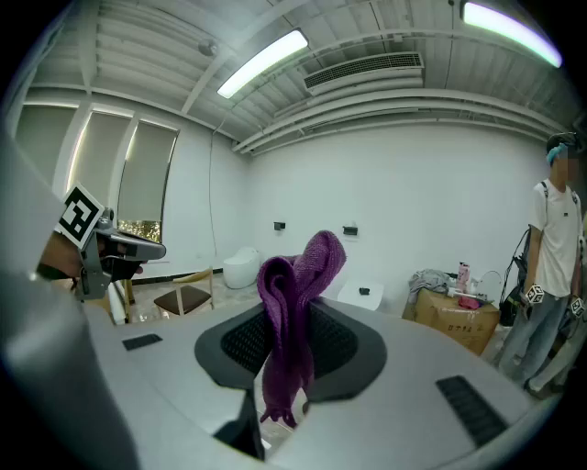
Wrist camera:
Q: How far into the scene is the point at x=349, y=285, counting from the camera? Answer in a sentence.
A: I'd estimate 4 feet.
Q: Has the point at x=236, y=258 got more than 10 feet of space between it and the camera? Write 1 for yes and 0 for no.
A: 0
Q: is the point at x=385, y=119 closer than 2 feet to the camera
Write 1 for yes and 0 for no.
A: 0
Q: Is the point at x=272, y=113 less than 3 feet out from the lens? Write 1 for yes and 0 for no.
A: 0
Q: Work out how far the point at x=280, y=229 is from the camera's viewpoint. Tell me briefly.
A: About 7 feet.
